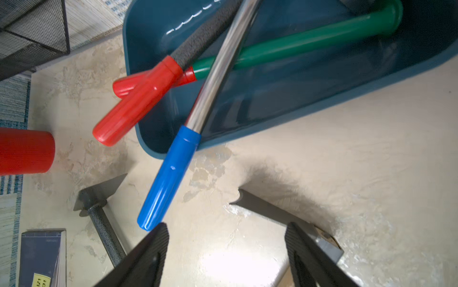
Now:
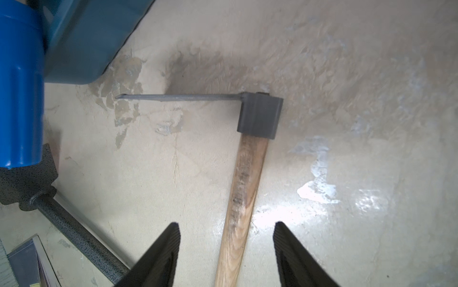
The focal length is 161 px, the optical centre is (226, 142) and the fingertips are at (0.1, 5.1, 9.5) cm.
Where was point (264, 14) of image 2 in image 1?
[338, 176]
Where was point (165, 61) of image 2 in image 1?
[251, 164]
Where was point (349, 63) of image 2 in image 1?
[392, 239]
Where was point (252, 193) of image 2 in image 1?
out of view
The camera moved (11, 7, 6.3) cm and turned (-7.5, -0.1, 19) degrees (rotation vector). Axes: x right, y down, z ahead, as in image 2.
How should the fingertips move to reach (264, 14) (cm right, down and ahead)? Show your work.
In image 1: (338, 176)
Lens distortion: small, but non-square pixels can throw off triangulation
Depth ≈ 14.1 cm
Right of the camera ≈ 3.3 cm
Down from the camera ≈ -10.4 cm
Offset = (right, down, depth) − fingertips = (3.3, -10.4, 14.1) − (0.1, 5.1, 9.5) = (3.2, -15.5, 4.6) cm
Is that point where the fingertips would close? no
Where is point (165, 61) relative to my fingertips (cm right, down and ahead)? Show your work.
In image 1: (251, 164)
Lens distortion: small
With the camera's turn undone = (251, 164) rotated by (7.5, 0.1, -19) degrees = (253, 134)
Parallax in x = 253 − 165 = 88 px
Pixels from centre = 253 − 226 = 27 px
Depth = (focal length × move right − pixels from centre × move ahead) ÷ parallax = (161 × 11 − 27 × 6.3) ÷ 88 = (1771 − 170.1) ÷ 88 = 1600.9 ÷ 88 = 18.2 cm
Right of the camera ≈ -6.9 cm
Down from the camera ≈ -8.5 cm
Offset = (right, down, depth) − fingertips = (-6.9, -8.5, 18.2) − (0.1, 5.1, 9.5) = (-7.0, -13.6, 8.7) cm
Is that point where the fingertips would close? no
